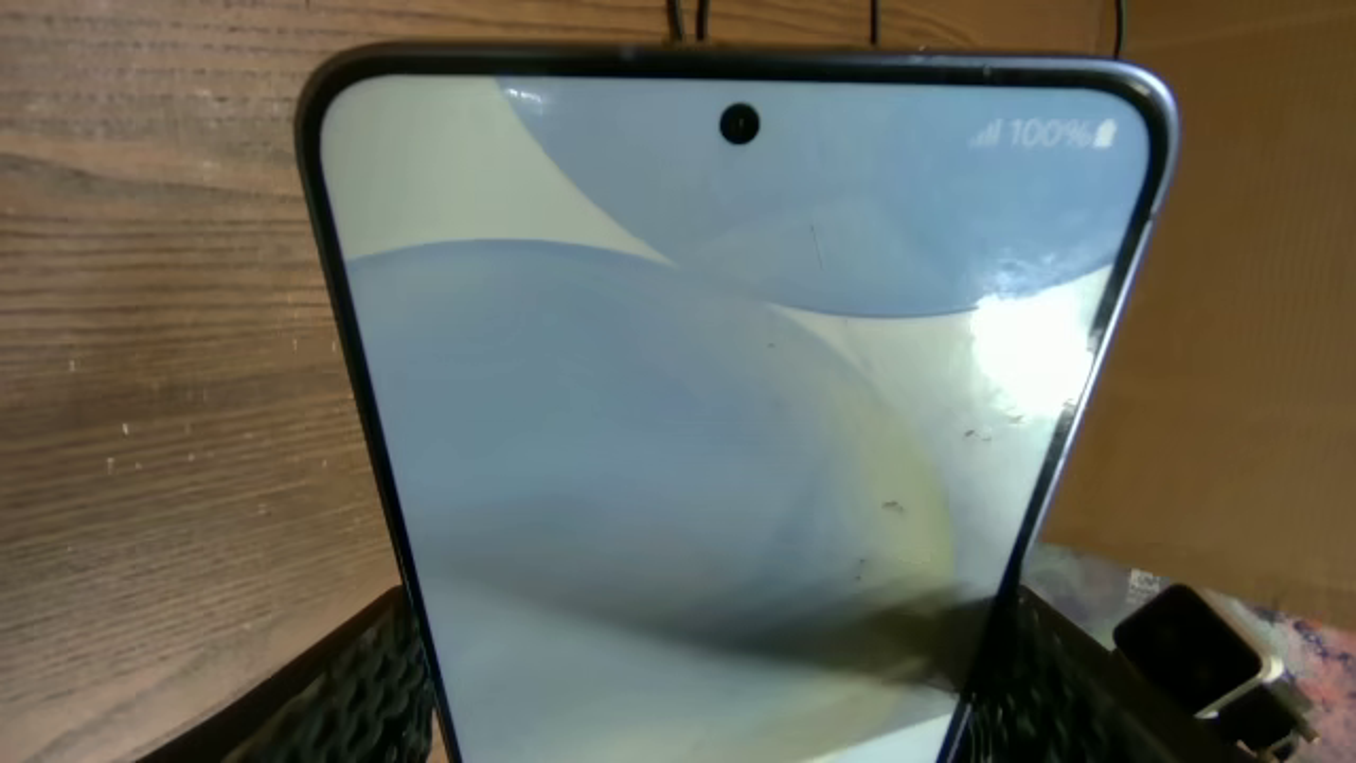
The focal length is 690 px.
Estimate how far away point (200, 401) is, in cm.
21.9
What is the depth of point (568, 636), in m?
0.088
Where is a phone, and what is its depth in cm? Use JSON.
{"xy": [727, 276], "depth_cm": 6.4}
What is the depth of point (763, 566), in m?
0.082
